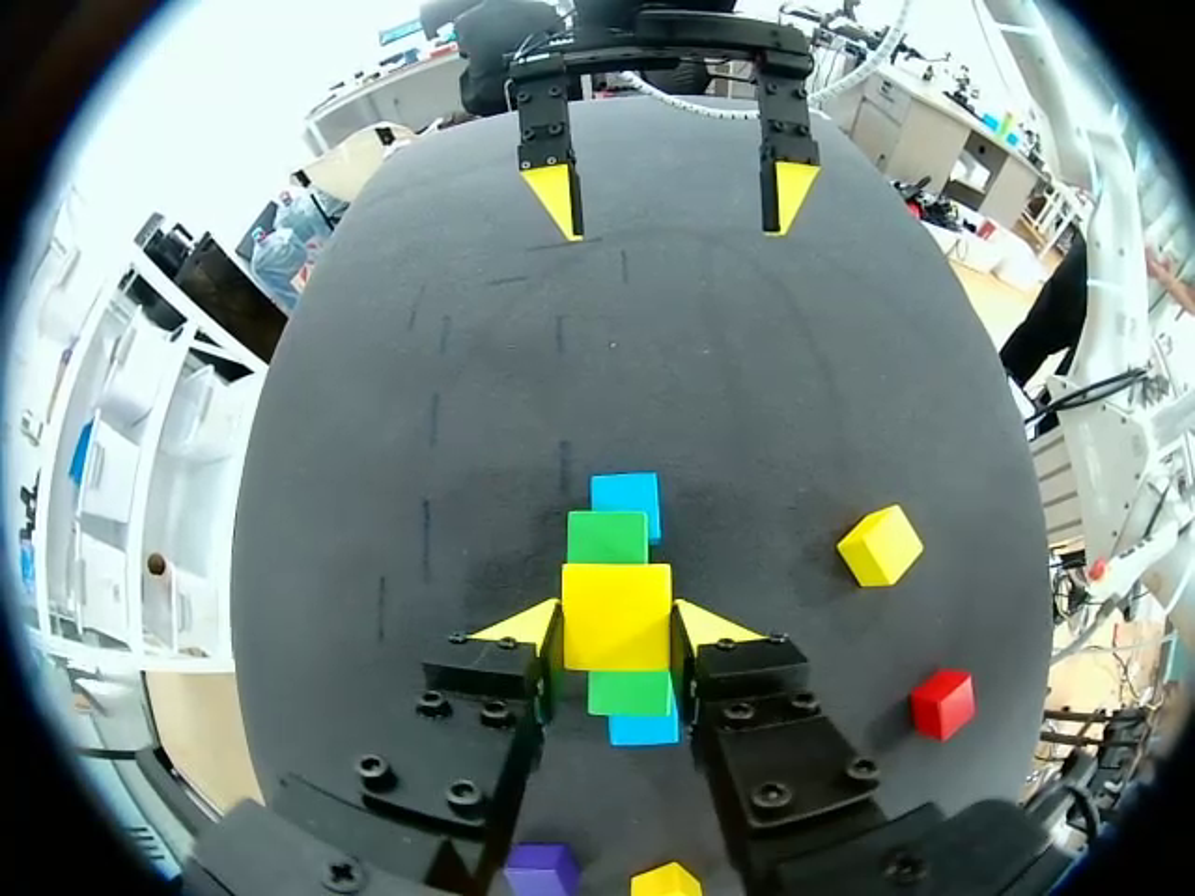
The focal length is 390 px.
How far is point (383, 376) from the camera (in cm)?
24.4
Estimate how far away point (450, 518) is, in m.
0.21
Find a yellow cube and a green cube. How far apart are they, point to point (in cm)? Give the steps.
Yellow cube: at (882, 546), depth ≈ 15.6 cm
Green cube: at (604, 536), depth ≈ 14.0 cm
Gap across the image ≈ 13.5 cm
Depth gap = 15.6 − 14.0 = 1.6 cm
Straight-line distance = √(gap across the image² + depth gap²) = √(13.5² + 1.6²) = 13.6 cm
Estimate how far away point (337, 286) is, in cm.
29.0
